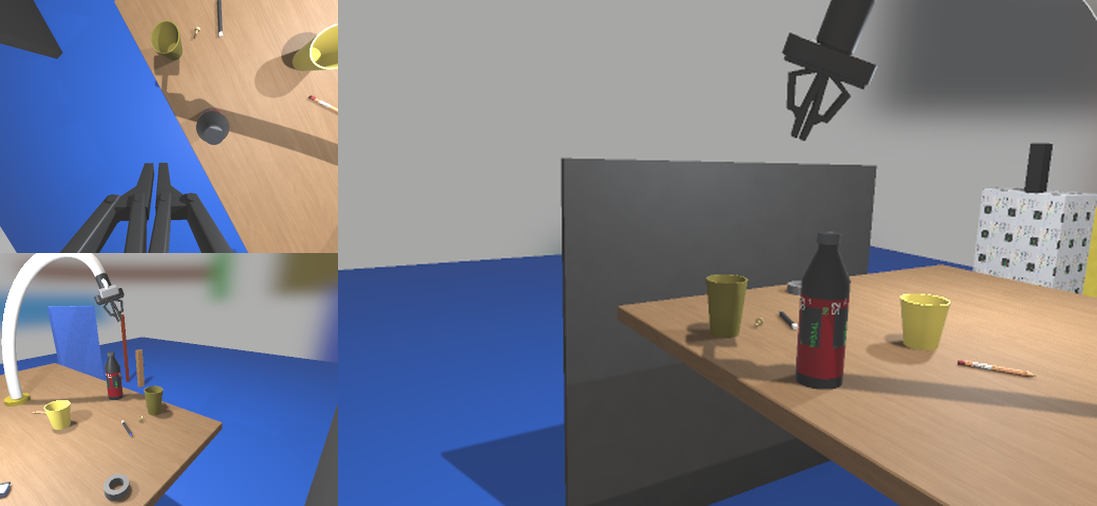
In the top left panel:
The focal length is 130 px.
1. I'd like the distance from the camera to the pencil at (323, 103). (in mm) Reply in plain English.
The pencil at (323, 103) sits 310 millimeters from the camera.
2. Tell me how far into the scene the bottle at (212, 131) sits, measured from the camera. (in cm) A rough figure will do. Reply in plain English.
From the lens, the bottle at (212, 131) is about 20 centimeters away.
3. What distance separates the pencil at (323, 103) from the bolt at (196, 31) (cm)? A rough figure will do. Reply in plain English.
The distance of the pencil at (323, 103) from the bolt at (196, 31) is about 35 centimeters.
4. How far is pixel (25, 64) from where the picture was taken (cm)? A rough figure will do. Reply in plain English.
Looking through the camera, pixel (25, 64) is about 155 centimeters away.
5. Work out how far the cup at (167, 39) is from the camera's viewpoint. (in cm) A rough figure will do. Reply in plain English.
The depth of the cup at (167, 39) is 36 centimeters.
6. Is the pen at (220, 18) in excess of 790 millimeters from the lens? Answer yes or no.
No.
